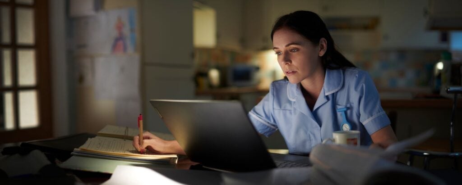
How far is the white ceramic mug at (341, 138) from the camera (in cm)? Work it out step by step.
Edges: (322, 142), (360, 144)
True span ~ 8.5 cm
Span in the image = sqrt((360 - 322)**2 + (144 - 142)**2) = 38 px
Focal length ~ 400 px
Depth = focal length * true span / span in the image = 400 * 8.5 / 38 = 89.5 cm
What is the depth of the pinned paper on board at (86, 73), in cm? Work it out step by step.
Edges: (85, 57), (86, 86)
True span ~ 23.4 cm
Span in the image = sqrt((86 - 85)**2 + (86 - 57)**2) = 29 px
Depth = focal length * true span / span in the image = 400 * 23.4 / 29 = 322.8 cm
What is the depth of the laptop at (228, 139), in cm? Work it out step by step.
Edges: (149, 101), (308, 164)
True span ~ 37.2 cm
Span in the image = sqrt((308 - 149)**2 + (164 - 101)**2) = 171 px
Depth = focal length * true span / span in the image = 400 * 37.2 / 171 = 87.0 cm
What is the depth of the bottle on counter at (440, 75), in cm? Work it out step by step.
Edges: (442, 51), (439, 93)
True span ~ 26.7 cm
Span in the image = sqrt((442 - 439)**2 + (93 - 51)**2) = 42 px
Depth = focal length * true span / span in the image = 400 * 26.7 / 42 = 254.3 cm
